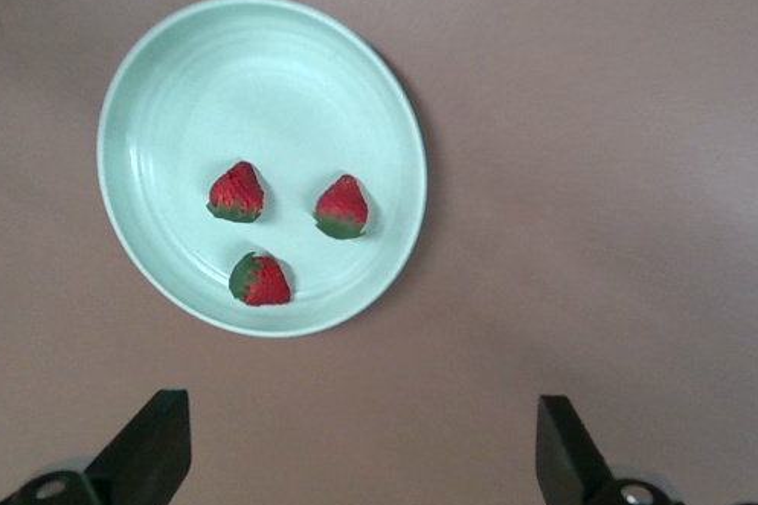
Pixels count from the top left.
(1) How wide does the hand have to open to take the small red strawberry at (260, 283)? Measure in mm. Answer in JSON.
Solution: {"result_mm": 32}
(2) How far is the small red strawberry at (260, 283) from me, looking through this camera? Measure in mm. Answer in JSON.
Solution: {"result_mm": 353}
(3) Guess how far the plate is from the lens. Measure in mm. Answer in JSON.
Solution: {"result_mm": 350}
